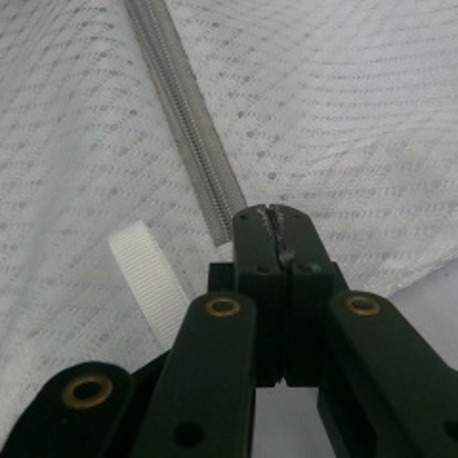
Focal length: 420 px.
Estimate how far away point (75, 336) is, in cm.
10.2
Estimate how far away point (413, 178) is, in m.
0.11
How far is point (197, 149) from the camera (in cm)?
12.8
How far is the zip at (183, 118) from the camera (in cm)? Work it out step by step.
Physical size ≈ 1.2 cm
Edge pixels: (170, 123), (204, 111)
Size in the image = √((204 − 170)² + (123 − 111)²) = 36 px
Depth = focal length × physical size ÷ size in the image = 420 × 1.2 ÷ 36 = 14.0 cm
